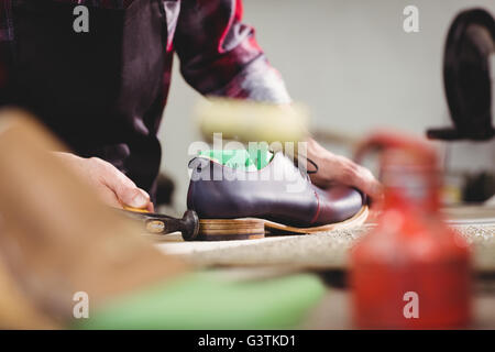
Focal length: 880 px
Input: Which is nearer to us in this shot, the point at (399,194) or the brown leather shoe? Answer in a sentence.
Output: I'd say the point at (399,194).
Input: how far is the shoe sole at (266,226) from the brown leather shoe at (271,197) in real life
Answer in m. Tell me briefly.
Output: About 0.06 m apart.
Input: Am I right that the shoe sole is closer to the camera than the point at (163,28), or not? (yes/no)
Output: yes
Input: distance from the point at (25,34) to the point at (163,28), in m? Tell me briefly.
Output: roughly 0.28 m
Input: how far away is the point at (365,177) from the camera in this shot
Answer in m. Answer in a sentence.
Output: It's 1.52 m away.
